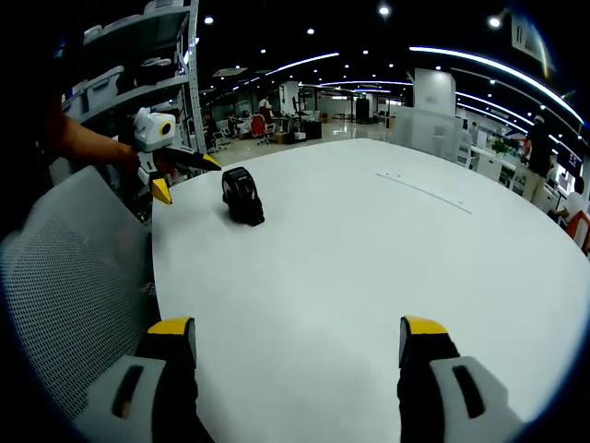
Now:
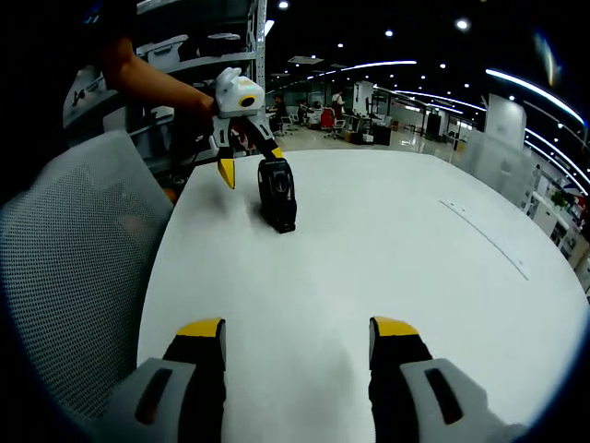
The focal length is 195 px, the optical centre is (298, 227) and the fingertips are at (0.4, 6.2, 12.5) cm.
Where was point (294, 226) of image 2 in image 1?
[263, 218]
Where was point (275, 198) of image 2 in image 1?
[243, 200]
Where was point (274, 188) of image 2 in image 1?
[241, 191]
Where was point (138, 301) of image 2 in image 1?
[145, 311]
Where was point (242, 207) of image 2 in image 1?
[213, 214]
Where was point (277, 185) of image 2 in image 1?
[243, 189]
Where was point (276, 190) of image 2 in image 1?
[243, 192]
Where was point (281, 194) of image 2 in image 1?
[248, 194]
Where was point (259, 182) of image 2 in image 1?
[225, 190]
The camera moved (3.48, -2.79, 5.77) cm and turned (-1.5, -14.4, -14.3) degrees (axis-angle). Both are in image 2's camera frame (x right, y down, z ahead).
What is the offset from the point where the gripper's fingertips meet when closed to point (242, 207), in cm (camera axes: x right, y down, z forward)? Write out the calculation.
In image 1: (213, 214)
Lens distortion: too large to triangulate
Depth ≈ 33.1 cm
Right of the camera ≈ -9.8 cm
Down from the camera ≈ -3.6 cm
Offset = (right, down, depth) - fingertips = (-9.8, -3.6, 33.1) - (0.4, 6.2, 12.5) = (-10.2, -9.8, 20.6) cm
Would the fingertips close on that exact spot? no
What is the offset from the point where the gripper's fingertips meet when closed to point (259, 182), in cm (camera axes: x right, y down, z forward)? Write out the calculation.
In image 1: (225, 190)
Lens distortion: too large to triangulate
Depth ≈ 29.6 cm
Right of the camera ≈ -6.2 cm
Down from the camera ≈ -7.2 cm
Offset = (right, down, depth) - fingertips = (-6.2, -7.2, 29.6) - (0.4, 6.2, 12.5) = (-6.6, -13.4, 17.1) cm
Would the fingertips close on that exact spot? no
